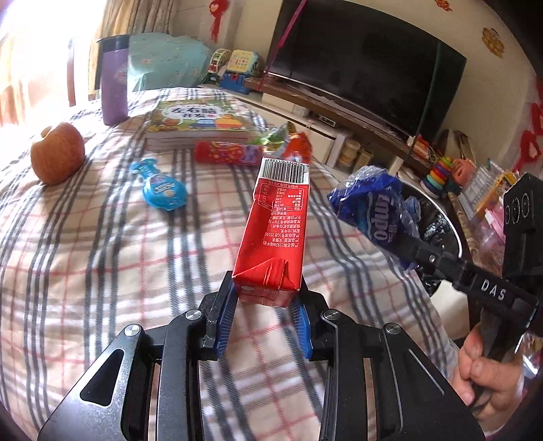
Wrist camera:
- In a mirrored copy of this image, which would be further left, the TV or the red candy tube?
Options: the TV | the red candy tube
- the TV
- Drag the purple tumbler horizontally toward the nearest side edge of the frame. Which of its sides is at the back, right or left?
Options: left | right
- right
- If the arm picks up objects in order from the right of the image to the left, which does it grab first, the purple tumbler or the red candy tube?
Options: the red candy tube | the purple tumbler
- the red candy tube
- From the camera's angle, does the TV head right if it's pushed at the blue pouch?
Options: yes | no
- no
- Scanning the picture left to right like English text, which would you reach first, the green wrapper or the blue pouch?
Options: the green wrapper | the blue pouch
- the blue pouch
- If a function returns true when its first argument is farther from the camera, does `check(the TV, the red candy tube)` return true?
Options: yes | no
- yes
